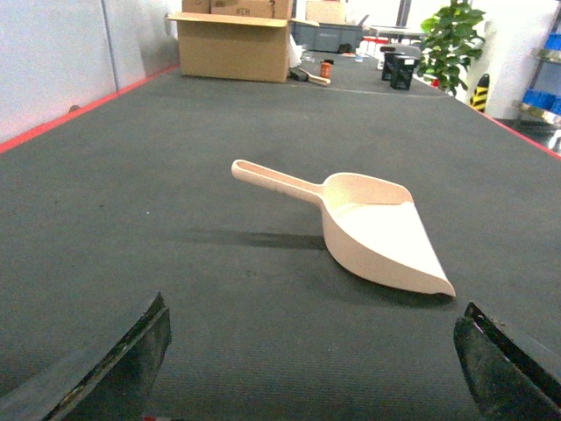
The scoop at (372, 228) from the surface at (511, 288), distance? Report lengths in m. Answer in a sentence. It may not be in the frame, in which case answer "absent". The Euclidean distance from the scoop at (372, 228) to the surface at (511, 288) measures 0.191 m.
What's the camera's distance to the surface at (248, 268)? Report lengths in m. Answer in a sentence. Seen from the camera, the surface at (248, 268) lies at a depth of 0.430 m.
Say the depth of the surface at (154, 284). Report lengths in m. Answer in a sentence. The distance between the camera and the surface at (154, 284) comes out to 0.397 m.
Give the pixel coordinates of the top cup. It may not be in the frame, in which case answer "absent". absent
